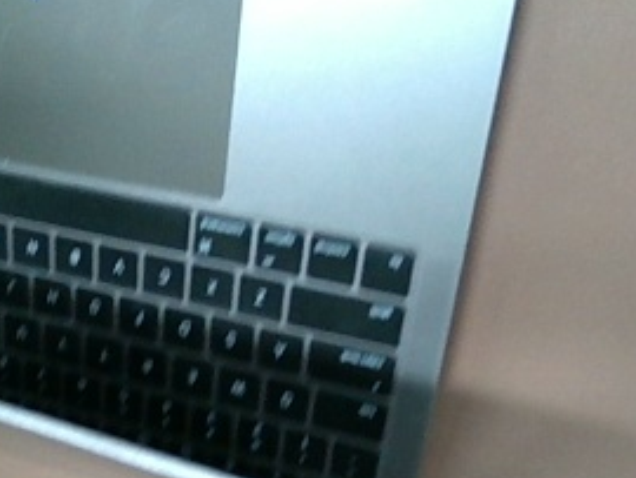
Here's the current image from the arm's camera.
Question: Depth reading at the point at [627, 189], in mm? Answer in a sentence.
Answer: In camera coordinates, the point at [627, 189] has a depth of 291 mm.

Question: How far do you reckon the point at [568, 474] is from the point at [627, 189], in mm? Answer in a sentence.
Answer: The straight-line distance between the point at [568, 474] and the point at [627, 189] is 98 mm.

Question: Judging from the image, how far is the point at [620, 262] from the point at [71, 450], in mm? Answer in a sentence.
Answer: The straight-line distance between the point at [620, 262] and the point at [71, 450] is 222 mm.

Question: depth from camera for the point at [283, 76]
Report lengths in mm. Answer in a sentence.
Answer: In this image, the depth of the point at [283, 76] is roughly 303 mm.

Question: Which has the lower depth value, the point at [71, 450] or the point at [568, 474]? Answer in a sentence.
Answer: Depth-wise, of the point at [71, 450] and the point at [568, 474], the nearer is the point at [568, 474].

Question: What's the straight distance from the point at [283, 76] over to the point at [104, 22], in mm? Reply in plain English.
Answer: Straight-line distance, the point at [283, 76] to the point at [104, 22]: 66 mm.

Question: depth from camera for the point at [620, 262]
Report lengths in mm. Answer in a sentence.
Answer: The distance from the camera to the point at [620, 262] is 296 mm.

